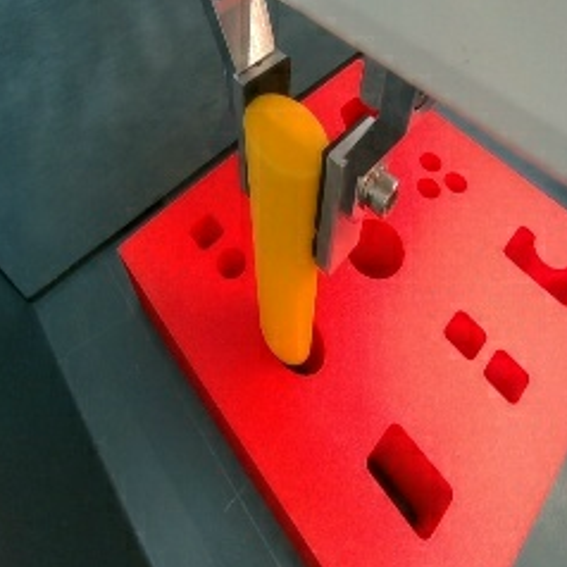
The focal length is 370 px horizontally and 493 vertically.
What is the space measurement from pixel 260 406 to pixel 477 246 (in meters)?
0.153

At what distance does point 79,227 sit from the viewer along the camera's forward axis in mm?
276

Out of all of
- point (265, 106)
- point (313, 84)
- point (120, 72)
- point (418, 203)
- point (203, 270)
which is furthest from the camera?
point (313, 84)

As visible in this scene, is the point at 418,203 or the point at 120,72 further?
the point at 120,72

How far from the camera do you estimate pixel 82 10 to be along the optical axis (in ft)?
0.863

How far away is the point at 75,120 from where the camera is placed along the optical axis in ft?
0.876

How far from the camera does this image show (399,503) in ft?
0.699

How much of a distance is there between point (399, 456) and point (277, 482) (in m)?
0.068

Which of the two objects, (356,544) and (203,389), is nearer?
(356,544)

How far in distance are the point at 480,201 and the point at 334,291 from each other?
4.50 inches

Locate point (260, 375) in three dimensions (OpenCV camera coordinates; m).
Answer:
(-0.012, 0.036, 0.194)

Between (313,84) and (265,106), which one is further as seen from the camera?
(313,84)

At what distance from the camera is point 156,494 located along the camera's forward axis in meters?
0.213

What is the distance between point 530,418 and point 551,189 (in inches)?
8.20

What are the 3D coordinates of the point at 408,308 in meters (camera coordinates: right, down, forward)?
(0.071, 0.011, 0.213)

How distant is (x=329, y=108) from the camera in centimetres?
28.8

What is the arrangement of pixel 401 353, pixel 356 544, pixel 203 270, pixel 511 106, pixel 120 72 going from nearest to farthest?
1. pixel 511 106
2. pixel 356 544
3. pixel 401 353
4. pixel 203 270
5. pixel 120 72

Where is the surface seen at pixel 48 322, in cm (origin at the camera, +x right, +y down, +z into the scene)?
(-16.8, 2.1, 26.0)

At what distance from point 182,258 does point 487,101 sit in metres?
0.187

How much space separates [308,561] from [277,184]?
14.1 cm

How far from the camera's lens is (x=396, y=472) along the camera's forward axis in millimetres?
206

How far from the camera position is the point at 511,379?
20.5cm

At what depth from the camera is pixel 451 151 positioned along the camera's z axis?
269 millimetres
